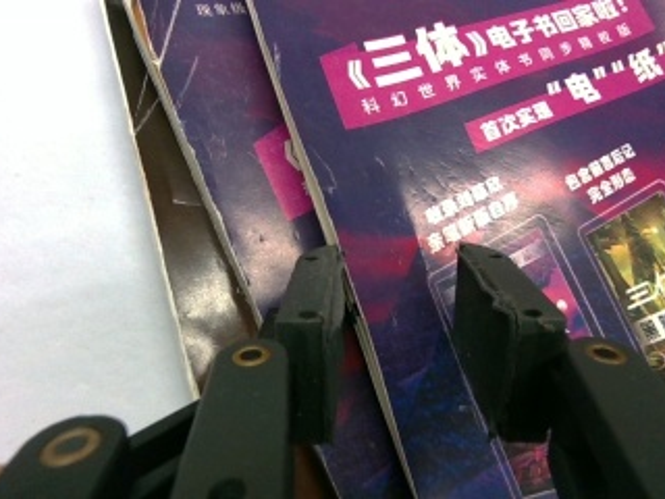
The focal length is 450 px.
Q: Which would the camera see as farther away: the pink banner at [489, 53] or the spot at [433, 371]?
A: That would be the pink banner at [489, 53].
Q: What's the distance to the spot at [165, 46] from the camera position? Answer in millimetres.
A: It's roughly 118 millimetres from the lens.
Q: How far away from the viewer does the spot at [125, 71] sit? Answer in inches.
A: The camera is 5.3 inches from the spot at [125, 71].
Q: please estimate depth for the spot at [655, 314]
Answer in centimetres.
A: It's roughly 11.1 centimetres from the lens.
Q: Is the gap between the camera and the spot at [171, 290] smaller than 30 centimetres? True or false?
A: true
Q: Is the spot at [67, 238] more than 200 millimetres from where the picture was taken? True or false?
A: false
